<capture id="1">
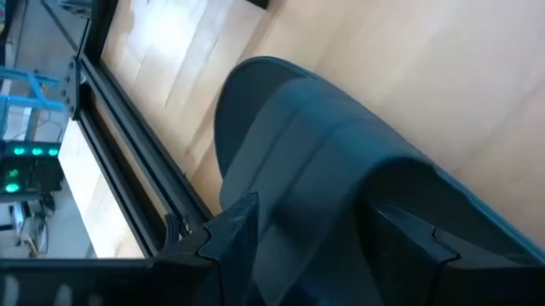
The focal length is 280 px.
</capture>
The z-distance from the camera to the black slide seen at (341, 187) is 8.9 centimetres.
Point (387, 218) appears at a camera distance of 8.0 centimetres.
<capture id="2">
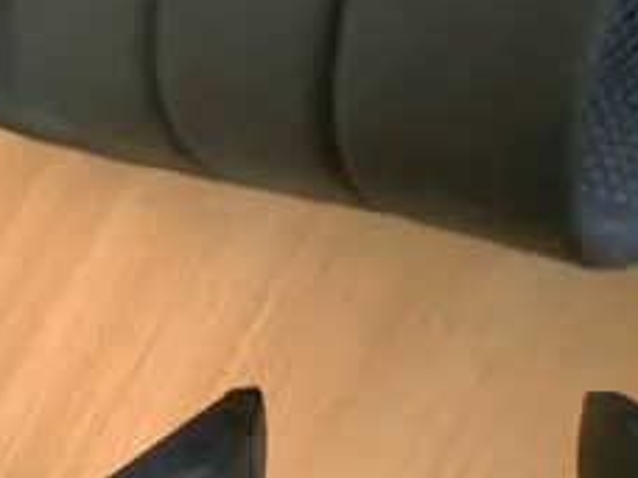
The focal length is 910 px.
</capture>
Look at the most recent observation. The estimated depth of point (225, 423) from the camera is 9.4 centimetres.
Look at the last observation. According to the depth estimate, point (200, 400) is 29.9 centimetres from the camera.
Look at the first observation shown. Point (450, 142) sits 12.5 centimetres from the camera.
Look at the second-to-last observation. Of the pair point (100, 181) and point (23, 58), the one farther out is point (23, 58).
